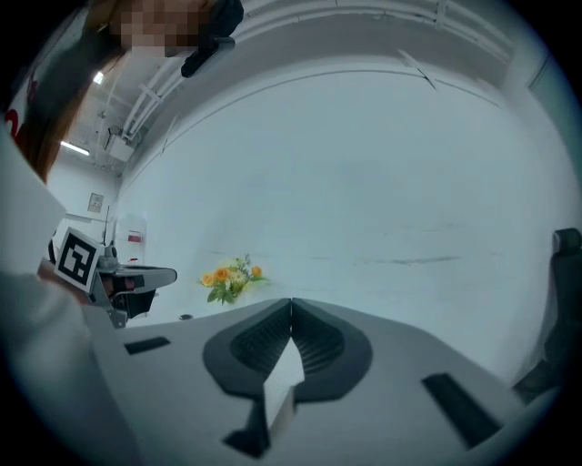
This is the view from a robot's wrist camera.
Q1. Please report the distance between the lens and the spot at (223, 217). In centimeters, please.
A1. 51.8 centimeters.

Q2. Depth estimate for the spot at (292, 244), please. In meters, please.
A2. 0.424 meters.

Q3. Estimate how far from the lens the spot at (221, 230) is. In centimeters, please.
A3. 51.4 centimeters.

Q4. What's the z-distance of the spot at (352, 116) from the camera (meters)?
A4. 0.391 meters.

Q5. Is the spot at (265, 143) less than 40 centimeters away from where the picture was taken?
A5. No.

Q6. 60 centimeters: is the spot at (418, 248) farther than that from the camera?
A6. No.

